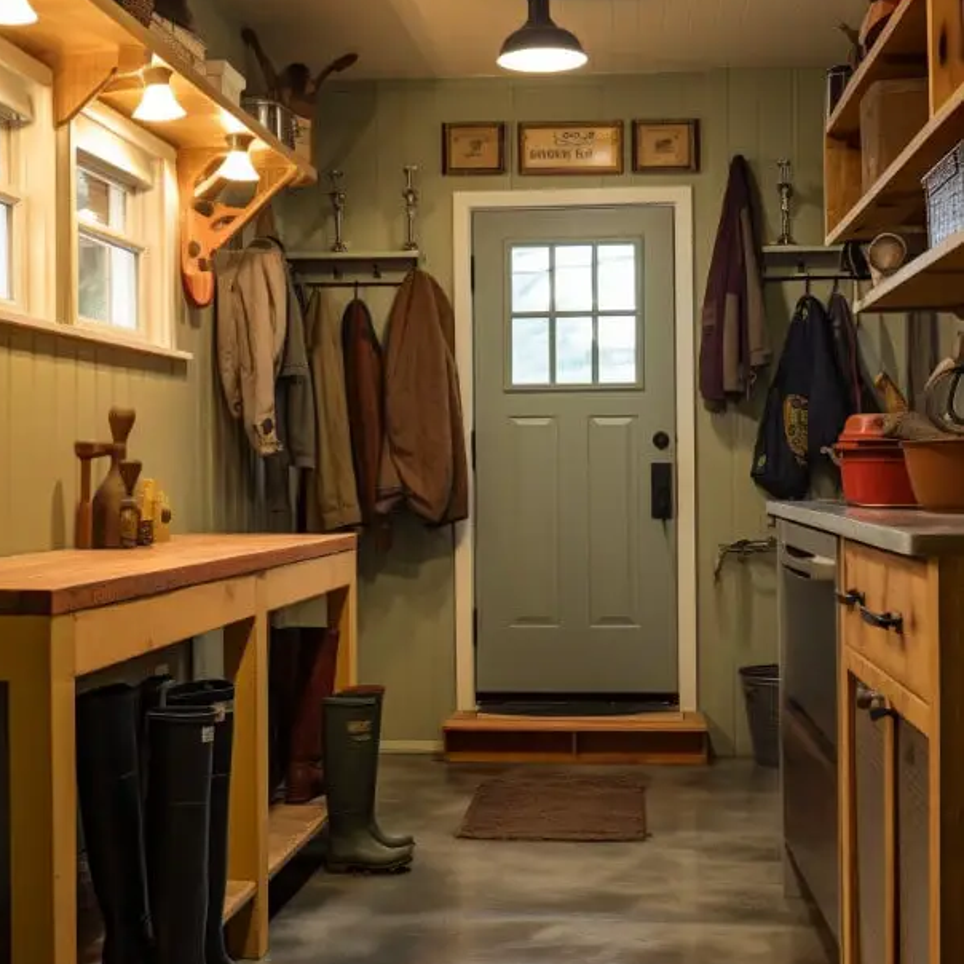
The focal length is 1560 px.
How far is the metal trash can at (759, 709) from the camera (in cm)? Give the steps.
Edges: (758, 664), (768, 767)
True span ≈ 37.4 cm
Span in pixels = sqrt((768 - 758)^2 + (767 - 664)^2) = 103 px
Depth = focal length * true span / span in pixels = 1560 * 37.4 / 103 = 566.4 cm
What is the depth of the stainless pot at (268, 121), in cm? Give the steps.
Edges: (243, 95), (295, 142)
True span ≈ 20.4 cm
Span in pixels = sqrt((295 - 243)^2 + (142 - 95)^2) = 70 px
Depth = focal length * true span / span in pixels = 1560 * 20.4 / 70 = 454.6 cm
